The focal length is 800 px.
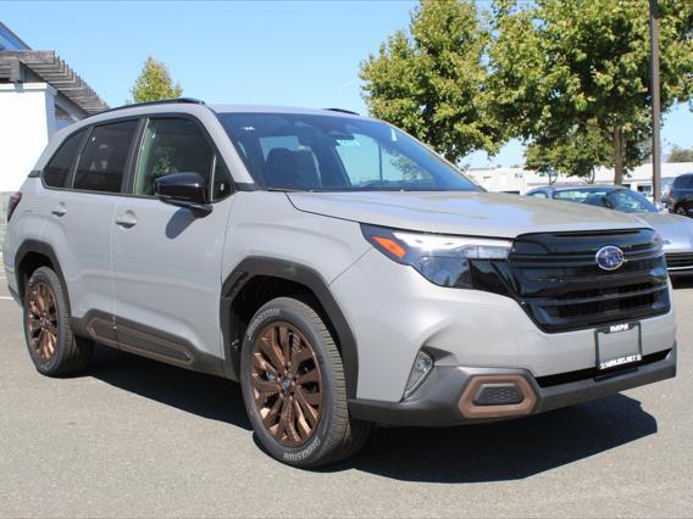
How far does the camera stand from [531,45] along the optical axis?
1988 cm

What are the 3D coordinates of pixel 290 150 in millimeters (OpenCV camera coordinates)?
(-313, -615, 4510)

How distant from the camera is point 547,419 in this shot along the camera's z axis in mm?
4716

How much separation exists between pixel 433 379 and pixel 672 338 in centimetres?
147

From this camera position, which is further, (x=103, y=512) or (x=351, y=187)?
(x=351, y=187)

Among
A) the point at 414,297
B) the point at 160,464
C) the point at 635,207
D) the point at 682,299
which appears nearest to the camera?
the point at 414,297

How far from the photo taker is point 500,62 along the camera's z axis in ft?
67.9

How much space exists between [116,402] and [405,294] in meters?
2.71

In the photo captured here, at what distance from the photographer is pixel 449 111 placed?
92.8ft

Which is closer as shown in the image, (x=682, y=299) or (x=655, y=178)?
(x=682, y=299)

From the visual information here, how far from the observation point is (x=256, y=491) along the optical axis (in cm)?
364

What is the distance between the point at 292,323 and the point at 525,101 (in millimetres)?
18160

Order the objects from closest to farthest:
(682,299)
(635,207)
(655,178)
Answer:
(682,299) < (635,207) < (655,178)

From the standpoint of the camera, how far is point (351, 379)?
3523 millimetres

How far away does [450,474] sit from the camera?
3.84 meters

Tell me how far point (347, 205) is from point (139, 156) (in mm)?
1925

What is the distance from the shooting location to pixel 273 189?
4.13m

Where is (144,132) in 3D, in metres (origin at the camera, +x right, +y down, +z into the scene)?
(-1.28, -0.81, 5.07)

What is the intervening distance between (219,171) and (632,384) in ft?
7.84

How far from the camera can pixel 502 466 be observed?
155 inches

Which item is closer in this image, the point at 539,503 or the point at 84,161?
the point at 539,503

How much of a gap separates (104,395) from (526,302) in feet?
10.6

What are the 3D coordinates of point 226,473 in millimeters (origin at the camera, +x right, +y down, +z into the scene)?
(-581, 1035, 3873)
